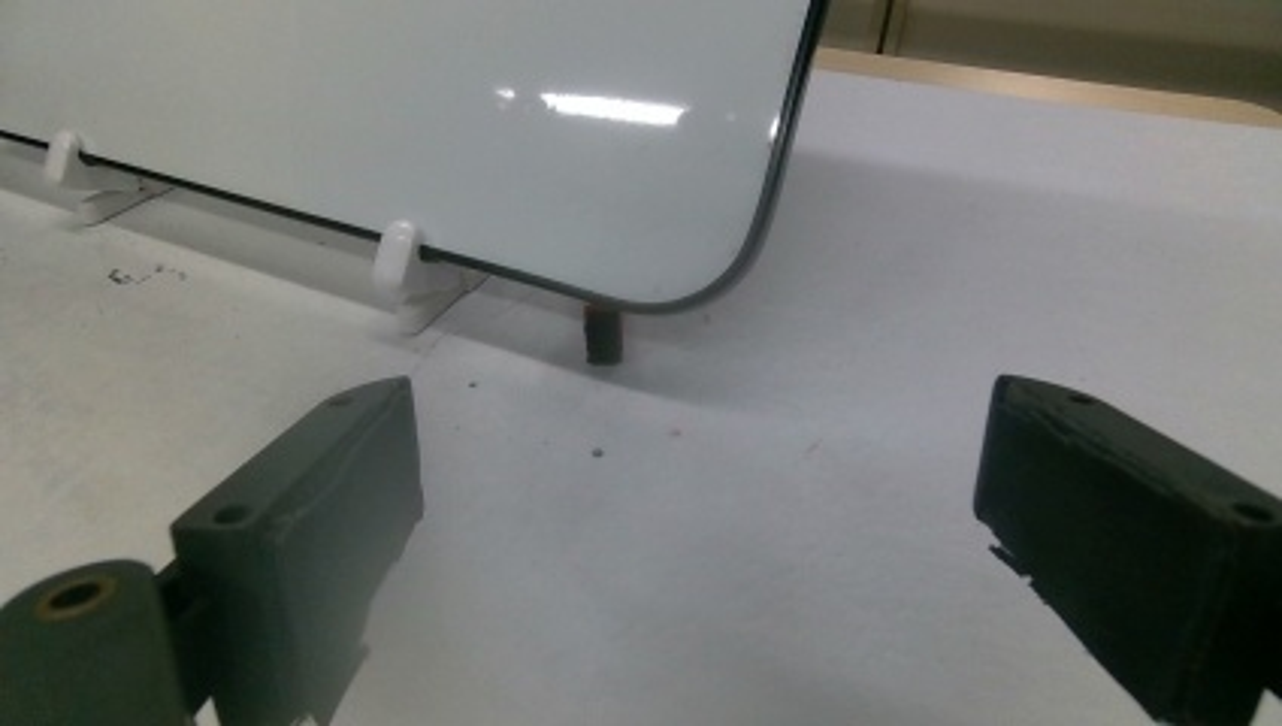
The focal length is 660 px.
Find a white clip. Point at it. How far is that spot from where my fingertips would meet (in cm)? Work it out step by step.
Where the fingertips would meet: at (691, 400), depth ≈ 11.2 cm
White clip: at (412, 279), depth ≈ 20.1 cm
Forward = object depth - fingertip depth = 20.1 - 11.2 = 8.9 cm
Right of the fingertips ≈ -7.8 cm
Down from the fingertips ≈ -3.2 cm
Straight-line distance = √(forward² + right² + down²) = √(8.9² + (-7.8)² + (-3.2)²) = 12.3 cm
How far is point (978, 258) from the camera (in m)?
0.23
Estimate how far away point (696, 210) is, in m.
0.17
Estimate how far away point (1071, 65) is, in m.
1.26
